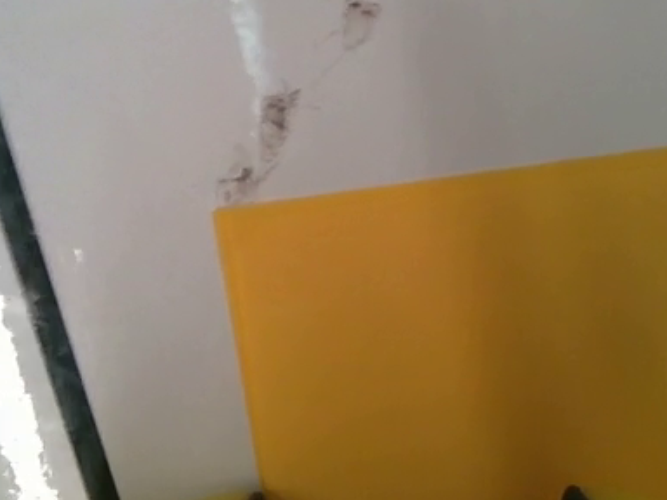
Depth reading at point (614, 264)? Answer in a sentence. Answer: The range from the camera to point (614, 264) is 9.7 cm.
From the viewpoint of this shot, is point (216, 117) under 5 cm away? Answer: nope
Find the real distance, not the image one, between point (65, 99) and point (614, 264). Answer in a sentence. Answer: Taking depth into account, point (65, 99) and point (614, 264) are 7.8 cm apart.
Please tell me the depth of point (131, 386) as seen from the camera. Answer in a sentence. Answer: From the lens, point (131, 386) is about 9.4 cm away.
